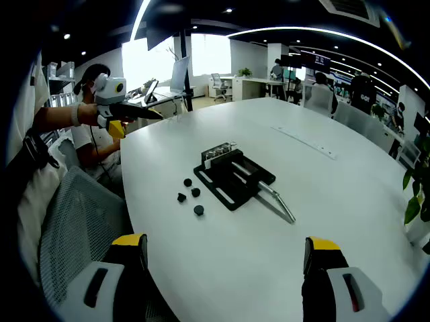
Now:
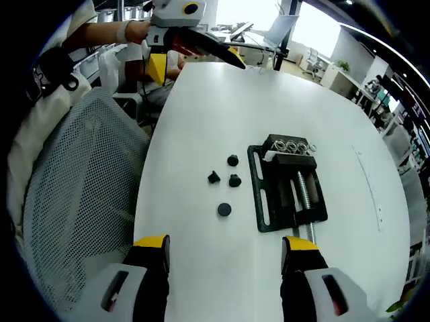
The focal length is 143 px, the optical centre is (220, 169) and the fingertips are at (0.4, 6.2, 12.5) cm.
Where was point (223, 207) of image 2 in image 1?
[197, 208]
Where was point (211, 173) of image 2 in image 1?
[178, 195]
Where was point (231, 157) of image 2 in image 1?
[185, 180]
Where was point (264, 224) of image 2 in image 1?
[231, 204]
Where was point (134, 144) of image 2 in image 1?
[114, 205]
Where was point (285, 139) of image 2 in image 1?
[212, 149]
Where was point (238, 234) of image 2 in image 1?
[217, 220]
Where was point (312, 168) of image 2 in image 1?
[240, 155]
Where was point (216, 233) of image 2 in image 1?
[202, 226]
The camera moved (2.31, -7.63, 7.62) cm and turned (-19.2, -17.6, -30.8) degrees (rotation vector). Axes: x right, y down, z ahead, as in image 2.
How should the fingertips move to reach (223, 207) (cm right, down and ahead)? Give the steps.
Same point in image 1: (197, 208)
Lens distortion: small
Without the rotation = (197, 208) rotated by (19.2, 17.6, 30.8) degrees = (236, 156)
Shift in y = 156 - 207 = -51 px
Pixels from centre = 156 - 169 = -13 px
Depth = (focal length * move down - pixels from centre * move ahead) / shift = (143 * (-7.63) - (-13) * 7.62) / (-51) = (-1091.09 - (-99.06)) / (-51) = -992.03 / (-51) = 19.5 cm
Right of the camera = (x - centre x) * depth / focal length = (223 - 220) * 19.5 / 143 = 0.4 cm
Down from the camera = (y - centre y) * depth / focal length = (207 - 169) * 19.5 / 143 = 5.2 cm
From the fingertips = (right, down, depth) - fingertips = (0.4, 5.2, 19.5) - (0.4, 6.2, 12.5) = (0.0, -1.0, 7.0) cm
Would the fingertips close on that exact spot? no
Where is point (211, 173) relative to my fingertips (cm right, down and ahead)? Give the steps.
Same point in image 1: (178, 195)
Lens distortion: small
Without the rotation = (178, 195) rotated by (19.2, 17.6, 30.8) degrees = (227, 135)
Shift in y = 135 - 173 = -38 px
Pixels from centre = 135 - 169 = -34 px
Depth = (focal length * move down - pixels from centre * move ahead) / shift = (143 * (-7.63) - (-34) * 7.62) / (-38) = (-1091.09 - (-259.08)) / (-38) = -832.01 / (-38) = 21.9 cm
Right of the camera = (x - centre x) * depth / focal length = (211 - 220) * 21.9 / 143 = -1.4 cm
Down from the camera = (y - centre y) * depth / focal length = (173 - 169) * 21.9 / 143 = 0.6 cm
From the fingertips = (right, down, depth) - fingertips = (-1.4, 0.6, 21.9) - (0.4, 6.2, 12.5) = (-1.8, -5.6, 9.4) cm
Would the fingertips close on that exact spot? no
